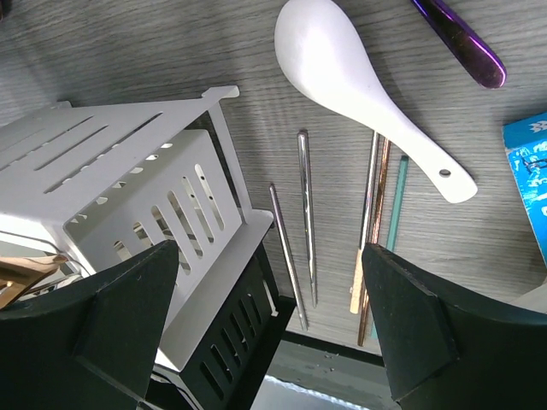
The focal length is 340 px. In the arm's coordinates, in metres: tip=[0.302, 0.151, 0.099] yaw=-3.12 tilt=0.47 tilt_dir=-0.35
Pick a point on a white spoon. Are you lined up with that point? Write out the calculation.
White spoon: at (320, 50)
Going straight down, the gripper lands at: (328, 153)
Offset right in the picture ~ -0.005 m
Offset up in the picture ~ 0.064 m
Picture right, in the arm's axes = (cos(yaw), sin(yaw)) = (cos(-3.12), sin(-3.12)) = (-1.000, -0.022)
Picture up, in the arm's axes = (-sin(yaw), cos(yaw)) = (0.022, -1.000)
Move = offset right * picture right + offset up * picture up = -0.005 * (-1.000, -0.022) + 0.064 * (0.022, -1.000) = (0.006, -0.064) m
New position = tip + move = (0.302, 0.151) + (0.006, -0.064) = (0.308, 0.087) m
Distance to move = sqrt(0.006**2 + (-0.064)**2) = 0.064 m
Lined up (within 0.02 m)? 0.064 >= 0.02, so no
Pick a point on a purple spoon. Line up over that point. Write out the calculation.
Purple spoon: at (472, 51)
Going straight down, the gripper lands at: (328, 153)
Offset right in the picture ~ 0.058 m
Offset up in the picture ~ 0.069 m
Picture right, in the arm's axes = (cos(yaw), sin(yaw)) = (cos(-3.12), sin(-3.12)) = (-1.000, -0.022)
Picture up, in the arm's axes = (-sin(yaw), cos(yaw)) = (0.022, -1.000)
Move = offset right * picture right + offset up * picture up = 0.058 * (-1.000, -0.022) + 0.069 * (0.022, -1.000) = (-0.056, -0.070) m
New position = tip + move = (0.302, 0.151) + (-0.056, -0.070) = (0.246, 0.081) m
Distance to move = sqrt((-0.056)**2 + (-0.070)**2) = 0.090 m
Already lined up (within 0.02 m)? 0.090 >= 0.02, so no
